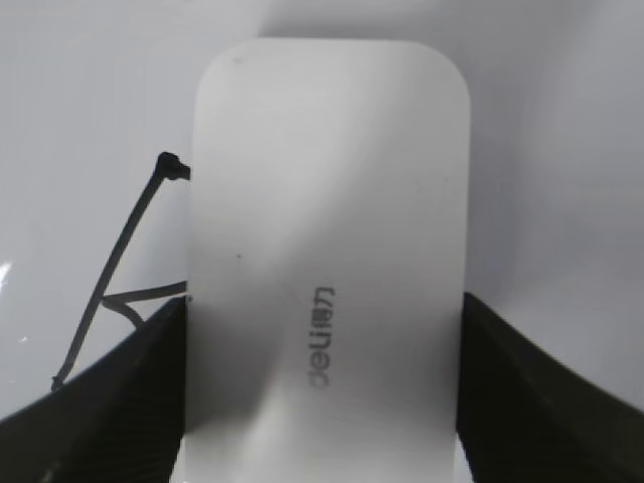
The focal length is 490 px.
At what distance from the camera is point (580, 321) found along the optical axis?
135 mm

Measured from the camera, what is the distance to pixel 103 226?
0.480ft

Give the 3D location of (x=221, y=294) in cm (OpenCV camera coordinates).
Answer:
(-2.2, 1.6, 10.8)

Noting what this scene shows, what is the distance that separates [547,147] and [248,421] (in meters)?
0.10

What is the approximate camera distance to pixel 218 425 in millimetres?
109

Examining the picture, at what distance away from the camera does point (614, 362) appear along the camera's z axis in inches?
5.32

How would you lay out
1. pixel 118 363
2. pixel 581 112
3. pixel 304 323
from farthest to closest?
1. pixel 581 112
2. pixel 304 323
3. pixel 118 363

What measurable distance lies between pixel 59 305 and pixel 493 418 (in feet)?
0.41

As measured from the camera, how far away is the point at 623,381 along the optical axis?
0.444ft

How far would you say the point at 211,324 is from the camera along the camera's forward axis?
108 mm

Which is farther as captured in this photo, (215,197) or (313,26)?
(313,26)

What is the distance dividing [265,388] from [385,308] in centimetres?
3.2

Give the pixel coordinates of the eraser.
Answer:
[327, 253]

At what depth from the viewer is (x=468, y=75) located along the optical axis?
134 mm

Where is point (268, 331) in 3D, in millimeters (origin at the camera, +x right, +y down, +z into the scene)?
(-12, 24, 108)

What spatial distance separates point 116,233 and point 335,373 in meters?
0.08

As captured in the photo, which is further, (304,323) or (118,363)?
(304,323)

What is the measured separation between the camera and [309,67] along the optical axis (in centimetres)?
10.8
